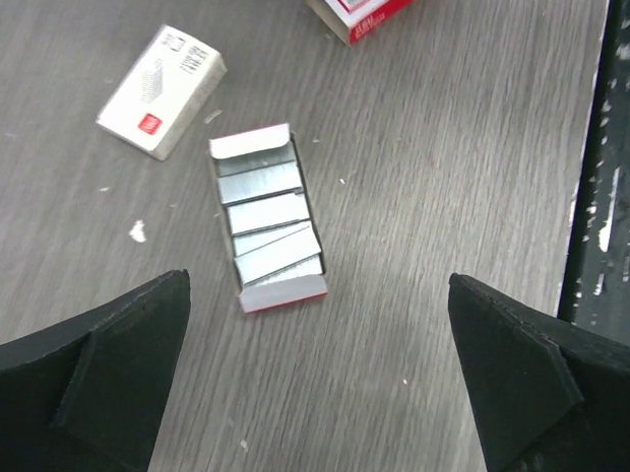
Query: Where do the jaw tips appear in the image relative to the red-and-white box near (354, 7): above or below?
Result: Below
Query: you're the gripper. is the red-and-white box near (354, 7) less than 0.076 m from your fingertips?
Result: No
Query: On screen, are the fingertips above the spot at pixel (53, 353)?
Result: Yes
